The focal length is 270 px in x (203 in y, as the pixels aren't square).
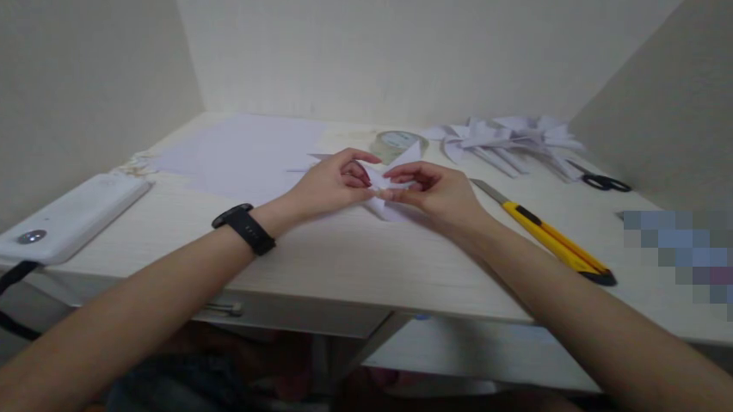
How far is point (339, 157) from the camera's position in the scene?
29.6cm

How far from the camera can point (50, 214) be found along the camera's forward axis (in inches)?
9.23

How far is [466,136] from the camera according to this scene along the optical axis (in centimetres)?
54.2

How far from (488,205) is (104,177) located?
0.52 metres

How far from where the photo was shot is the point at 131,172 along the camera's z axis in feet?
1.08

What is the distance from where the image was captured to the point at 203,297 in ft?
0.74

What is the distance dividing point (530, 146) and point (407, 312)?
0.45 m

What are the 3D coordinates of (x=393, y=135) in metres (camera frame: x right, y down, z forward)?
(0.049, -0.173, 0.489)

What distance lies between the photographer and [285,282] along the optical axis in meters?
0.29

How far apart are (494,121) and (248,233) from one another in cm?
54.0

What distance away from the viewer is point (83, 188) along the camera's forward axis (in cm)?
26.4

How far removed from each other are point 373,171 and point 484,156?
297mm

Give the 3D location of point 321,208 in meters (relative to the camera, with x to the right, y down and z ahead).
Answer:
(-0.044, 0.002, 0.268)

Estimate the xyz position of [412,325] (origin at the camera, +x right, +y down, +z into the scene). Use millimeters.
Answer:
(76, 285, 587)

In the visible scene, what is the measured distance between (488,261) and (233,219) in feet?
0.83

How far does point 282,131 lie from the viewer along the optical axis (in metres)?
0.53

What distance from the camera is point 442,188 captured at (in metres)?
0.31
